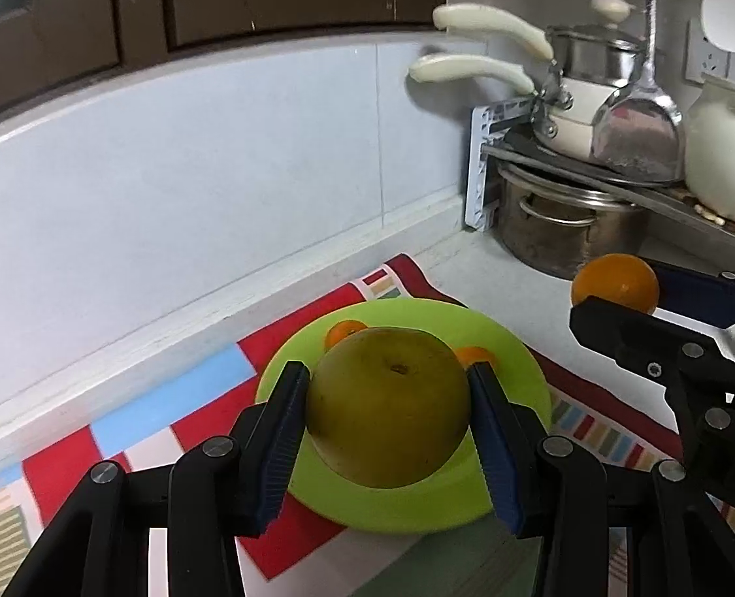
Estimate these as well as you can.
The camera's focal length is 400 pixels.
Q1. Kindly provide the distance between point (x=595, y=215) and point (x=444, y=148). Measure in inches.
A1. 7.6 in

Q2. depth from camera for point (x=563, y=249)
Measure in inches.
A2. 15.6 in

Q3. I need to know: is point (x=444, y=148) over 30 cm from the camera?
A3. Yes

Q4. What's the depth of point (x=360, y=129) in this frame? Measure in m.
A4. 0.357 m

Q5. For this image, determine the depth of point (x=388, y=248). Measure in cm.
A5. 43.5 cm

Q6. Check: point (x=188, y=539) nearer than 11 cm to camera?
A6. Yes

